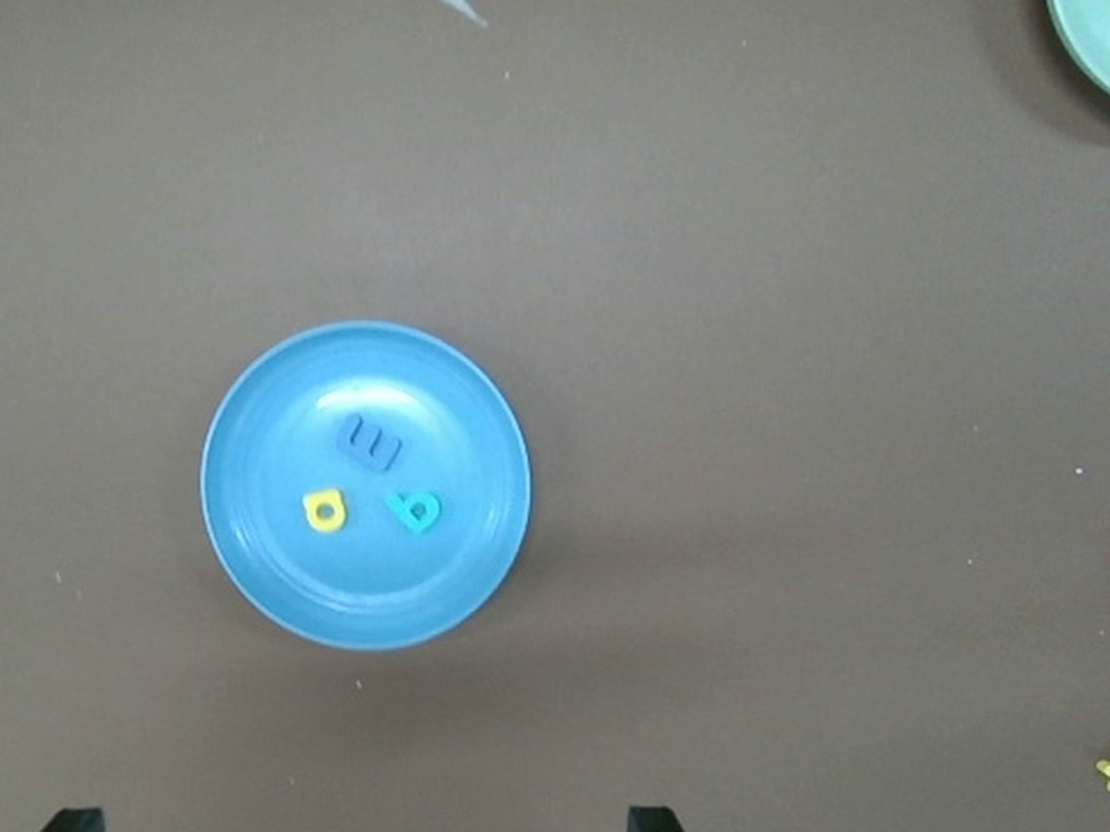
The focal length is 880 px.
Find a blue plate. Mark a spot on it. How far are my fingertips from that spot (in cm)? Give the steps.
Where the fingertips would meet: pixel (370, 827), depth ≈ 16.4 cm
Blue plate: pixel (365, 462), depth ≈ 54.1 cm
Forward = object depth − fingertip depth = 54.1 − 16.4 = 37.7 cm
Right of the fingertips ≈ -2.7 cm
Down from the fingertips ≈ -8.2 cm
Distance = √(forward² + right² + down²) = √(37.7² + (-2.7)² + (-8.2)²) = 38.7 cm
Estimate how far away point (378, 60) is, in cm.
51.5
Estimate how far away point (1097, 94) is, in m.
0.504
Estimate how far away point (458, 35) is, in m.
0.512
